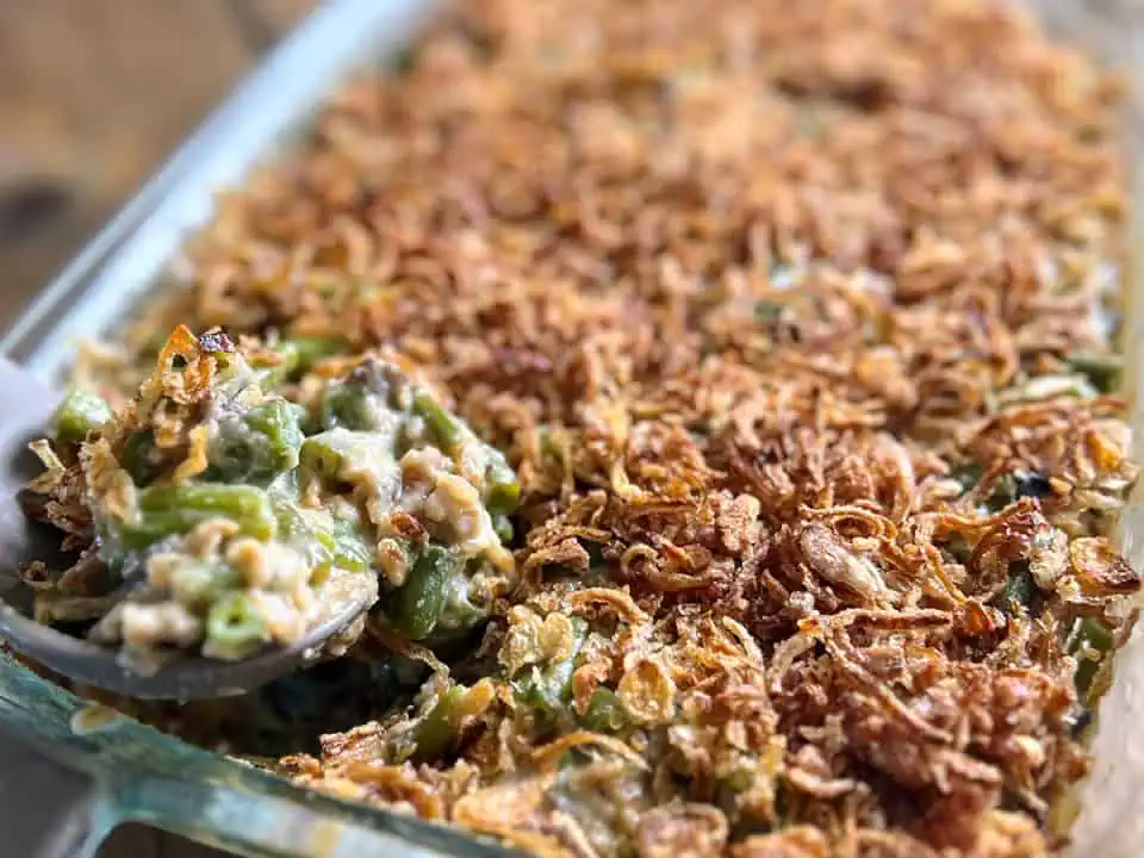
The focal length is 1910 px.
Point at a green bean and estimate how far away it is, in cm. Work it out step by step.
Pixel: (197, 511)
Edges: (119, 524), (269, 504)
Span in the image = √((269 - 119)² + (524 - 504)²) = 151 px
Physical span ≈ 2.5 cm
Depth = focal length × physical span / span in the image = 1910 × 2.5 / 151 = 31.6 cm
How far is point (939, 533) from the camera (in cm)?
35.1
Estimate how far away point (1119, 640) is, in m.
0.336
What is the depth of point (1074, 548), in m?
0.347
